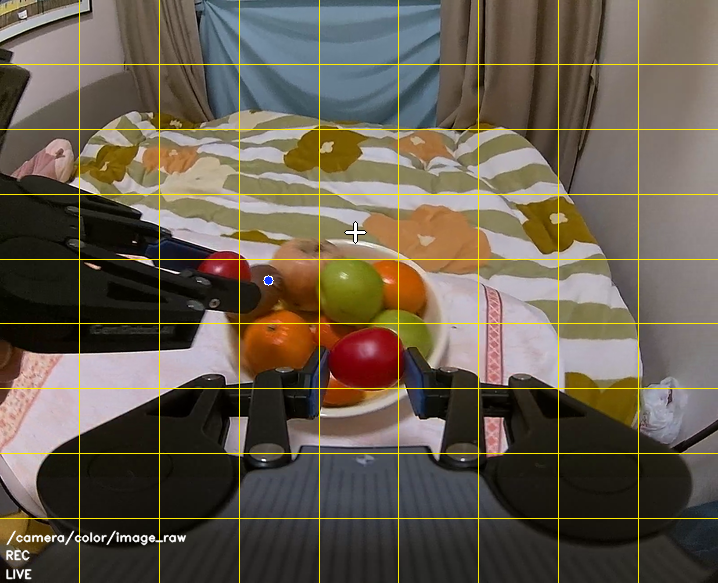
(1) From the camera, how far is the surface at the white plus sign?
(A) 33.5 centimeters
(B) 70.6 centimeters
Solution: B
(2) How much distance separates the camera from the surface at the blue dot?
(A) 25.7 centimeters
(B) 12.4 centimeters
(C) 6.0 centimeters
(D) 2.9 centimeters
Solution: A
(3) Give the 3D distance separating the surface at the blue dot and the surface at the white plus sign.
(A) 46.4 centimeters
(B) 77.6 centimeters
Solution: A
